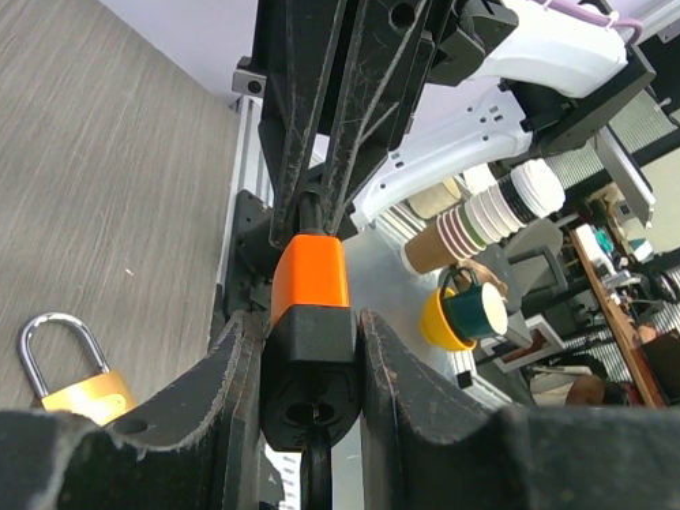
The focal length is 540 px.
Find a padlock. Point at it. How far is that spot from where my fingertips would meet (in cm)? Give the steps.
Where the fingertips would meet: at (312, 318), depth ≈ 14.9 cm
Padlock: at (100, 398), depth ≈ 39.0 cm
Forward = object depth − fingertip depth = 39.0 − 14.9 = 24.1 cm
Right of the fingertips ≈ -16.1 cm
Down from the fingertips ≈ 8.9 cm
Straight-line distance = √(forward² + right² + down²) = √(24.1² + (-16.1)² + 8.9²) = 30.3 cm
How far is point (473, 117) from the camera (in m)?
0.520
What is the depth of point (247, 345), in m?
0.111
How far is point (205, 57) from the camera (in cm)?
75.7
